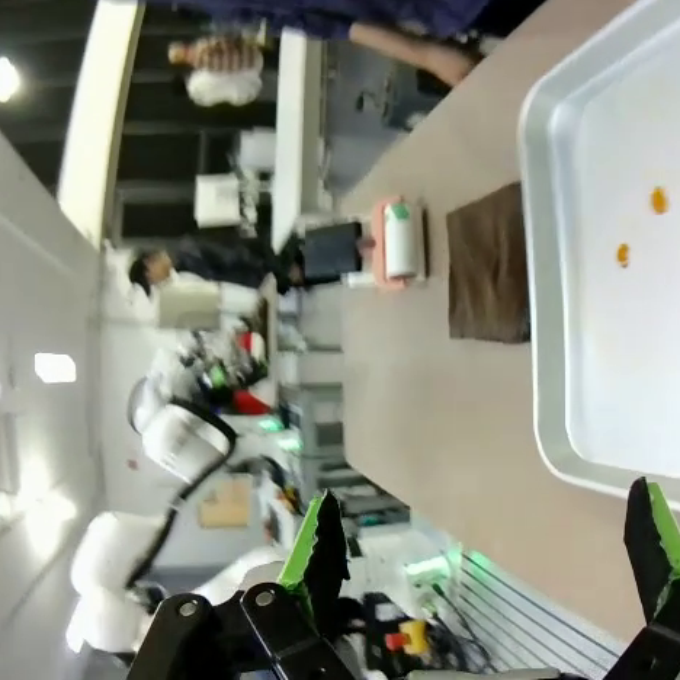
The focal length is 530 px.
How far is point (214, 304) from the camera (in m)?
5.909
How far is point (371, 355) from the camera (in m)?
0.984
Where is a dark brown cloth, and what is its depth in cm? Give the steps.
Location: (488, 276)
Edge pixels: (485, 196), (489, 341)
Span in pixels = √((489 - 485)² + (341 - 196)²) = 145 px
Real span ≈ 15.9 cm
Distance = focal length × real span / span in pixels = 530 × 15.9 / 145 = 58.1 cm
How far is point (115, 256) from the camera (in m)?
5.526
